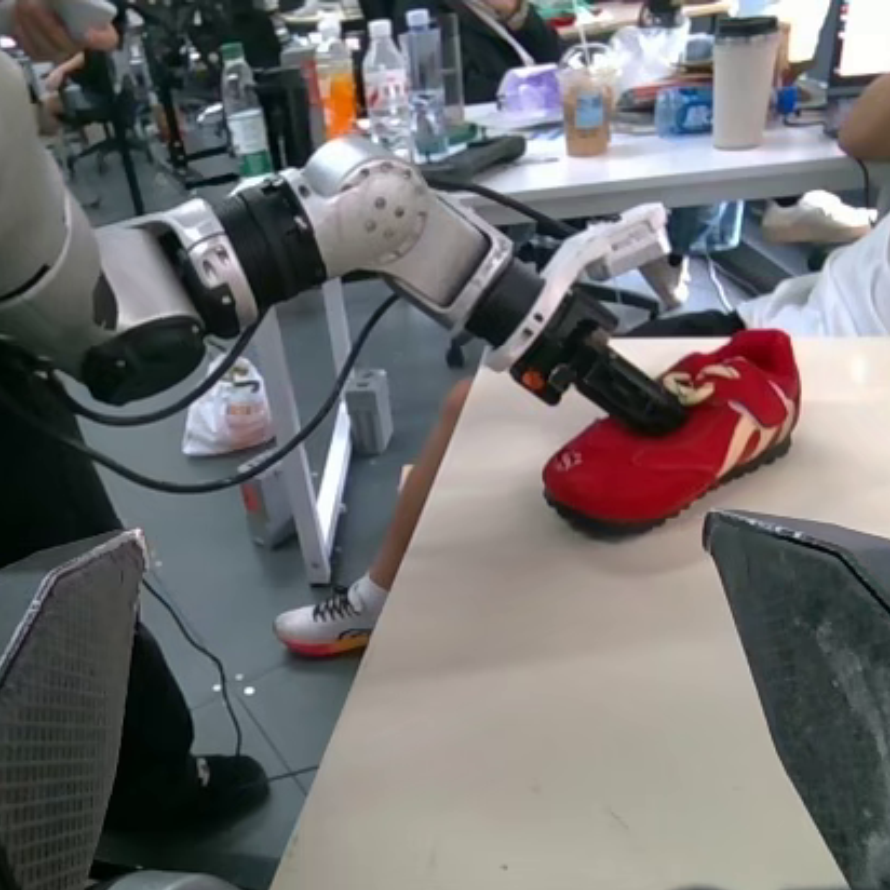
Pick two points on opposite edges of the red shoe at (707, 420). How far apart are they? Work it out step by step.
True size ≈ 15.0 cm
Edge pixels: (554, 507), (795, 372)
Size in the image = √((795 − 554)² + (507 − 372)²) = 276 px
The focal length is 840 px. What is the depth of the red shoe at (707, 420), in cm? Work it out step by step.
Distance from the camera = focal length × true size / size in the image = 840 × 15.0 / 276 = 45.7 cm
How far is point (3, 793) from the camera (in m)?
0.065
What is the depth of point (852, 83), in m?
1.287
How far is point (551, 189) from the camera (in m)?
1.159
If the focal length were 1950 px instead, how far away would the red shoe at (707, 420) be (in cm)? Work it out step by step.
Distance from the camera = focal length × true size / size in the image = 1950 × 15.0 / 276 = 106.0 cm
